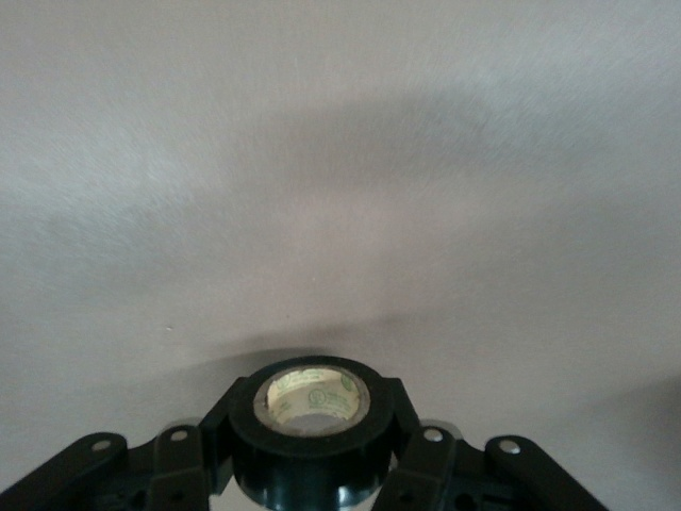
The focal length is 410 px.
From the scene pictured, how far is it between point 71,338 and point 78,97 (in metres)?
0.086

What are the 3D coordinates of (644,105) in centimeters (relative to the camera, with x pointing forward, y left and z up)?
(15.1, -11.1, 5.7)

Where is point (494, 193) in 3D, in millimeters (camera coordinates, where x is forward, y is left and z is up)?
(154, -56, 25)

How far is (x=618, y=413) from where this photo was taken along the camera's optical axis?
18.1cm

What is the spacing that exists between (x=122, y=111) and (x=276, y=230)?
65 mm

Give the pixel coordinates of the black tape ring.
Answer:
(314, 426)

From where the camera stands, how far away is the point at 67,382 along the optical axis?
158 mm

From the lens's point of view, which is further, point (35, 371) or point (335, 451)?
point (35, 371)

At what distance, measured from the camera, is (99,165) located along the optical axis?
141mm

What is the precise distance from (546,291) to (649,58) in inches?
3.60

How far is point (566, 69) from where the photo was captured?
14.6cm

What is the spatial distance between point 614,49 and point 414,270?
0.106 metres

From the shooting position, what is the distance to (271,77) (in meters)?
0.139

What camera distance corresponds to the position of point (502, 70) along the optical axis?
0.144 meters

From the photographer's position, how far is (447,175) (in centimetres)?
15.2

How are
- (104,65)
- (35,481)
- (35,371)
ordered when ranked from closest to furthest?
(35,481) < (104,65) < (35,371)

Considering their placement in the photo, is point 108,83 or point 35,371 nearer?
point 108,83

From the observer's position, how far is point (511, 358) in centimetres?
17.1
